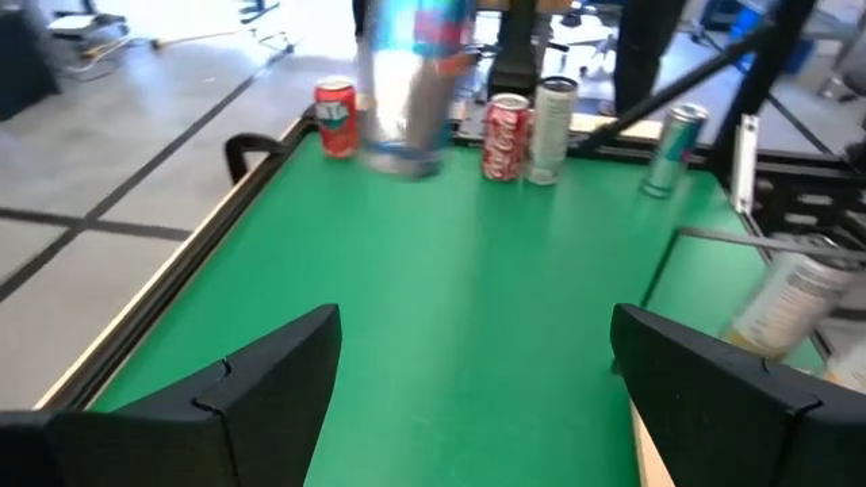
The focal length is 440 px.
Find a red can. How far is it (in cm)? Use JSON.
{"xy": [334, 89], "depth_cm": 66.6}
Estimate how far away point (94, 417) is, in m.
0.040
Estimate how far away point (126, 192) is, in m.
2.087
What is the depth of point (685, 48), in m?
3.559
